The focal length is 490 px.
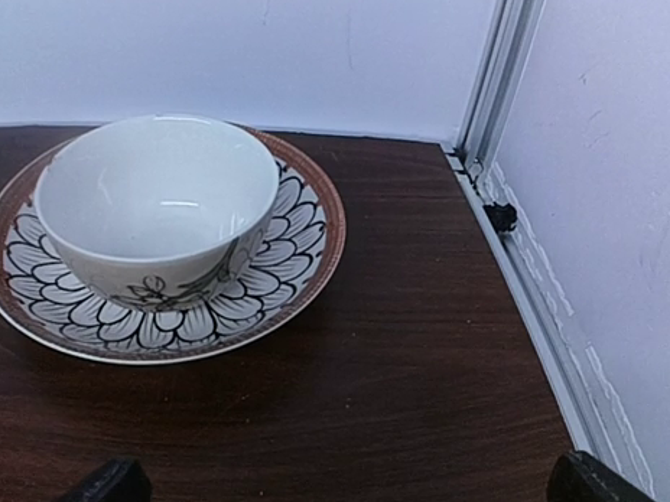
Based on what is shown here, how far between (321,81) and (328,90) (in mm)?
11

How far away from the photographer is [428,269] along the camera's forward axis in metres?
0.309

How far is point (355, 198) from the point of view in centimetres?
35.3

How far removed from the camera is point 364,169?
0.383 m

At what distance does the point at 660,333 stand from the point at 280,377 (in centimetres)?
21.3

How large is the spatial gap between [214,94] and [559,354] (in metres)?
0.350

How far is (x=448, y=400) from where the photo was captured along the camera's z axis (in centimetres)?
23.6

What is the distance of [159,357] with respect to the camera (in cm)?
19.0

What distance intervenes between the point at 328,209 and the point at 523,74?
0.252 metres

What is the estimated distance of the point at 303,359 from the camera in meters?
0.244

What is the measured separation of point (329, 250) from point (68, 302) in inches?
5.56

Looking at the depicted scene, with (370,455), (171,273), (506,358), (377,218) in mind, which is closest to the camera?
(171,273)

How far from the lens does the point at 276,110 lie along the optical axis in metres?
0.431

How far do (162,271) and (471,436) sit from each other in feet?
0.528

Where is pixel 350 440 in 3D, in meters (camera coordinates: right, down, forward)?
(0.007, 0.087, 0.213)

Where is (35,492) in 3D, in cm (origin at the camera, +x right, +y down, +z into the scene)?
(-12.7, 10.4, 16.5)

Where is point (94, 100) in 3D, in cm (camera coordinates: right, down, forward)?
(-22.2, -13.7, 40.0)

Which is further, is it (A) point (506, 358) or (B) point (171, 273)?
(A) point (506, 358)

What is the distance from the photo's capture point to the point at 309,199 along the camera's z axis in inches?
11.52

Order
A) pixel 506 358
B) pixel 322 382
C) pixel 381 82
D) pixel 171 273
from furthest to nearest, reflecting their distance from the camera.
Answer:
pixel 381 82
pixel 506 358
pixel 322 382
pixel 171 273

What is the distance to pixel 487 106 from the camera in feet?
1.424

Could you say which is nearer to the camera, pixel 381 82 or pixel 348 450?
pixel 348 450

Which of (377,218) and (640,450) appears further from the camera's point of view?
(377,218)
